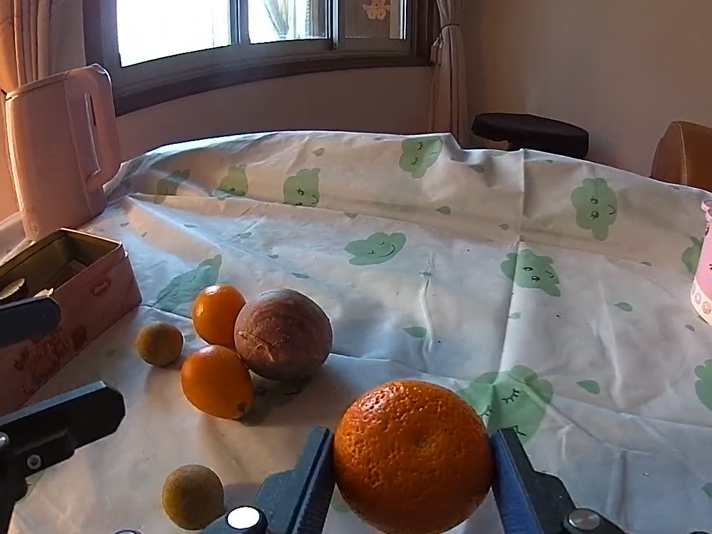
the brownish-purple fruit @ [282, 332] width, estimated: 1.9 inches.
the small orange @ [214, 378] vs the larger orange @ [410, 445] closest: The larger orange.
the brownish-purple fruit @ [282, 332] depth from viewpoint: 7.2 inches.
